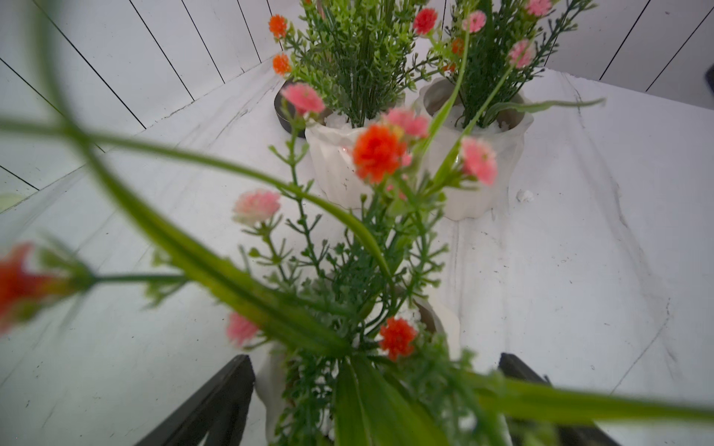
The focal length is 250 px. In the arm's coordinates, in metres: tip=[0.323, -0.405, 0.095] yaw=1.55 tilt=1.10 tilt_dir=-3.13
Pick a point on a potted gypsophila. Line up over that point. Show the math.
Potted gypsophila: pixel (499, 33)
Spot straight below the gripper: (377, 387)
Offset right in the image ≈ 0.075 m
Offset up in the image ≈ 0.147 m
Image right, in the arm's axes = (cos(yaw), sin(yaw)) = (cos(1.55), sin(1.55)) = (0.021, 1.000)
Image up, in the arm's axes = (-sin(yaw), cos(yaw)) = (-1.000, 0.021)
Move = offset right × image right + offset up × image up = 0.075 × (0.021, 1.000) + 0.147 × (-1.000, 0.021) = (-0.145, 0.078) m
Goal = tip + move = (0.323, -0.405) + (-0.145, 0.078) = (0.178, -0.327) m
Distance to move = √((-0.145)² + 0.078²) = 0.165 m
Already lined up (within 0.02 m)? 0.165 ≥ 0.02, so no
